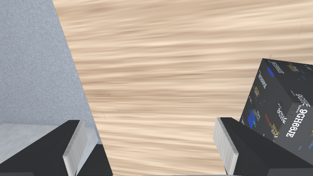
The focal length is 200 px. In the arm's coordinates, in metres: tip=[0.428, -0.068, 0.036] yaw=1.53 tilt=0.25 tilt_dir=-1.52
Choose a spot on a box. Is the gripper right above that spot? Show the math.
Box: at (283, 109)
Spot straight below the gripper: (174, 57)
Gap right in the picture ≈ 0.083 m
Gap up in the picture ≈ -0.004 m
Picture right, in the arm's axes = (cos(yaw), sin(yaw)) = (cos(1.53), sin(1.53)) = (0.041, 0.999)
Picture up, in the arm's axes = (-sin(yaw), cos(yaw)) = (-0.999, 0.041)
Move = gap right · picture right + gap up · picture up = 0.083 · (0.041, 0.999) + (-0.004) · (-0.999, 0.041) = (0.007, 0.083) m
Target = tip + move = (0.428, -0.068) + (0.007, 0.083) = (0.435, 0.015) m
Length of the move = √(0.007² + 0.083²) = 0.083 m
Lined up (within 0.02 m)? 0.083 ≥ 0.02, so no
